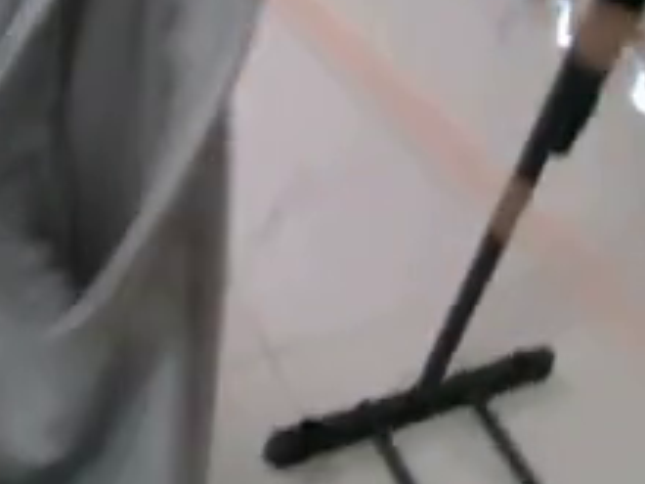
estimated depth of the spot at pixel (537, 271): 4.6 feet
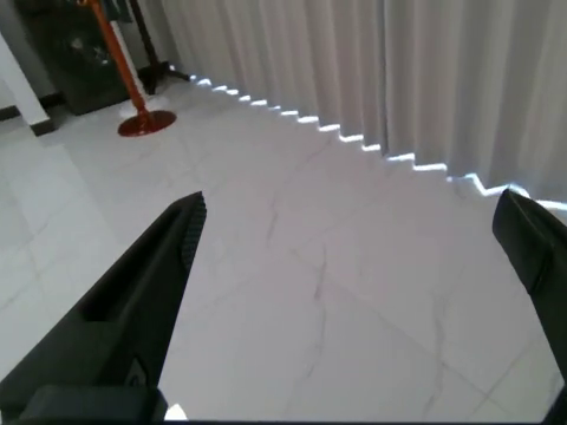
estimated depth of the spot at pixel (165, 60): 12.1 feet
